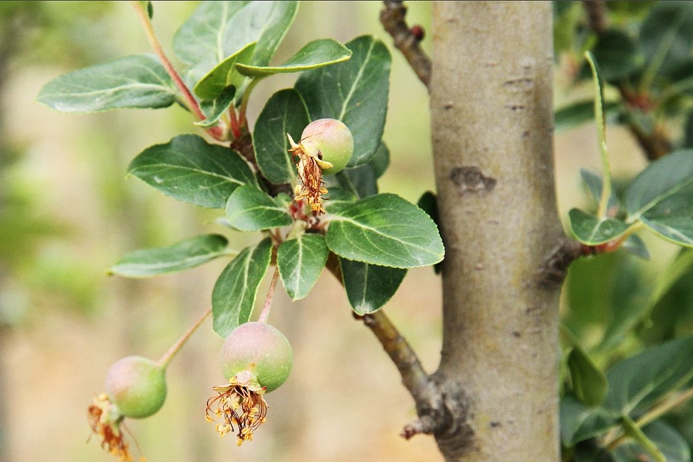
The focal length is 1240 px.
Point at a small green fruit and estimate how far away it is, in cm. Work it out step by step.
Position in the image: (257, 355)
Edges: (223, 341), (290, 367)
Size in the image = sqrt((290 - 223)^2 + (367 - 341)^2) = 72 px
Actual size: about 1.6 cm
Depth = focal length * actual size / size in the image = 1240 * 1.6 / 72 = 27.6 cm
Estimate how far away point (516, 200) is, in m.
0.32
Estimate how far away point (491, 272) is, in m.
0.32
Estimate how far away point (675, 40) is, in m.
0.42
